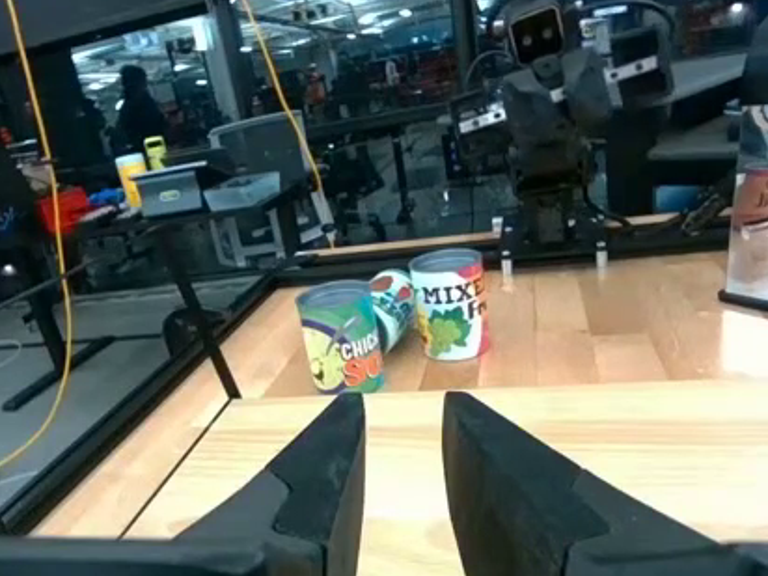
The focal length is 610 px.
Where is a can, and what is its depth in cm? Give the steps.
Location: (342, 334)
Edge pixels: (307, 346), (376, 332)
Apparent size = sqrt((376 - 307)**2 + (346 - 332)**2) = 70 px
True size ~ 5.8 cm
Distance = focal length * true size / apparent size = 610 * 5.8 / 70 = 50.5 cm
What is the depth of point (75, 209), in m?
2.373
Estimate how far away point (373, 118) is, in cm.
343.4
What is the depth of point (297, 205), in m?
2.529
